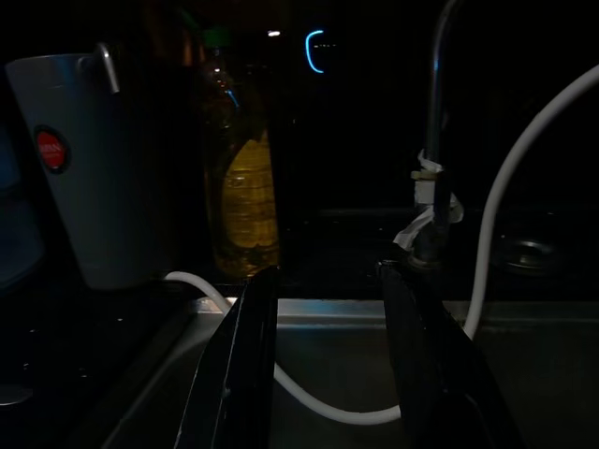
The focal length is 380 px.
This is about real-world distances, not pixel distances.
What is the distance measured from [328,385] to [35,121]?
398 millimetres

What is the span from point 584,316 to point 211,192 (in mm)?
402

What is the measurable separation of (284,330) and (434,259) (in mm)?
182

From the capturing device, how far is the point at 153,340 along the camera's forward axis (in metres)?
0.362

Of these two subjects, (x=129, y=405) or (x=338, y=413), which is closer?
(x=129, y=405)

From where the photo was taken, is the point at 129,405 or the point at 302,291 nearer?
the point at 129,405

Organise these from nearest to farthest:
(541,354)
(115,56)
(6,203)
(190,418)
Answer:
(190,418) < (115,56) < (541,354) < (6,203)

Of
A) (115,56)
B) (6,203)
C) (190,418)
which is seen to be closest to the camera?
(190,418)

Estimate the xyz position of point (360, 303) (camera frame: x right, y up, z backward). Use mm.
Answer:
(65, -95, -402)

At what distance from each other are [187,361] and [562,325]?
365 mm

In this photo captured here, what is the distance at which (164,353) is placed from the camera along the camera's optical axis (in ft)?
1.199

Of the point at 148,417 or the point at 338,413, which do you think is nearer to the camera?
the point at 148,417

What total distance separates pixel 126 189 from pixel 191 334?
0.546 feet

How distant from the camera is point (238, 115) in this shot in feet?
1.289

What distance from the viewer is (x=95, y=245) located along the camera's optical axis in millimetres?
407

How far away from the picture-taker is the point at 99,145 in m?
0.374

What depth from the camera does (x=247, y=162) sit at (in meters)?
0.412

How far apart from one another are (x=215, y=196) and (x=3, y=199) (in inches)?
9.74

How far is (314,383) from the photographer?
0.401 m

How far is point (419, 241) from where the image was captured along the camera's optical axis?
399 millimetres

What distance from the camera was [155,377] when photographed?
1.118 ft

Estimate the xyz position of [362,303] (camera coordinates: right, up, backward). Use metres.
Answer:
(0.067, -0.095, -0.402)

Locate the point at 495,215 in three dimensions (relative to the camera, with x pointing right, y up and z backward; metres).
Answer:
(0.176, -0.001, -0.341)
